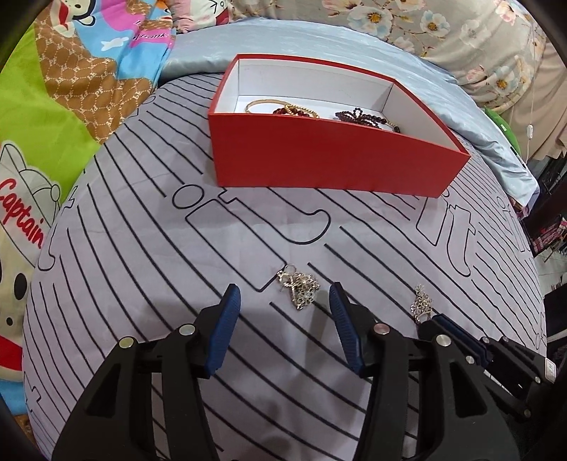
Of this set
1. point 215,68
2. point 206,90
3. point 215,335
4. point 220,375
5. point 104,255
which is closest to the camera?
point 215,335

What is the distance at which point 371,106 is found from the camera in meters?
0.276

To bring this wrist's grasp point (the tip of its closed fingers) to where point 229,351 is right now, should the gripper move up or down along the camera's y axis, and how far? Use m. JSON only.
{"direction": "down", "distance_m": 0.034}

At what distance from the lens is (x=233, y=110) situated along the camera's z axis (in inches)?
8.68

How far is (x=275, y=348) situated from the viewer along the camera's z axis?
0.112 metres

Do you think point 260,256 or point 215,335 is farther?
point 260,256

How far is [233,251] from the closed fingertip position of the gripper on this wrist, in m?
0.040

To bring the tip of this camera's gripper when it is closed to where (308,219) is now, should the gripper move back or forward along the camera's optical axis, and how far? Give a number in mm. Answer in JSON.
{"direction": "forward", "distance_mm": 28}

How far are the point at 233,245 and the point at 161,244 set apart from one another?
0.052 m

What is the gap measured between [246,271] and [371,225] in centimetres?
10.1

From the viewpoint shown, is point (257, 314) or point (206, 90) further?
point (206, 90)

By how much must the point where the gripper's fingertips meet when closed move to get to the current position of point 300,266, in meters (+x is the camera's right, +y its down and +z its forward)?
(0.011, -0.012, 0.009)

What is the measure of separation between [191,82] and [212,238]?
0.997ft

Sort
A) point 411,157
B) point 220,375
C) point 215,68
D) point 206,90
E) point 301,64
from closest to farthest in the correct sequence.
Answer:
point 220,375
point 411,157
point 301,64
point 206,90
point 215,68

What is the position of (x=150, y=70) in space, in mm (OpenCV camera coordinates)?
(-233, -280, 250)

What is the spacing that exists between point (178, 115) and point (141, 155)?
7.8cm

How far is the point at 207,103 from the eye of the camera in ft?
0.774

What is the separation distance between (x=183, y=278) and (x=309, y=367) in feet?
0.307

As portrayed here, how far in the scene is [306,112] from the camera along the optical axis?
242 mm

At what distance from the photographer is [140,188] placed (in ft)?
0.506

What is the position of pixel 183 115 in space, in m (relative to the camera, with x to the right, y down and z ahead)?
(-0.122, -0.139, 0.217)

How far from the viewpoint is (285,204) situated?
0.163m

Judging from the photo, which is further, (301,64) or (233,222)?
(301,64)

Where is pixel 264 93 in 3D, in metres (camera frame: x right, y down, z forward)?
(-0.026, -0.187, 0.256)

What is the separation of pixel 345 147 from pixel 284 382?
15.3cm

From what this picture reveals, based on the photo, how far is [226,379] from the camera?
9.8 cm

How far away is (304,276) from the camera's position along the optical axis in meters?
0.136
